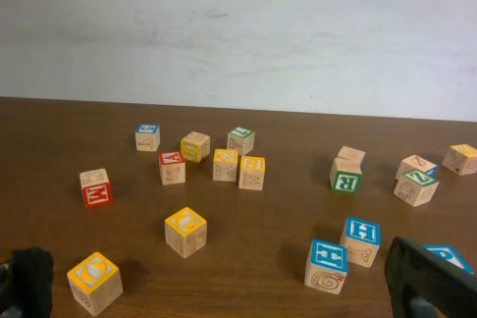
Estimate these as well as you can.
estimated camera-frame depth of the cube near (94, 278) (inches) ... 10
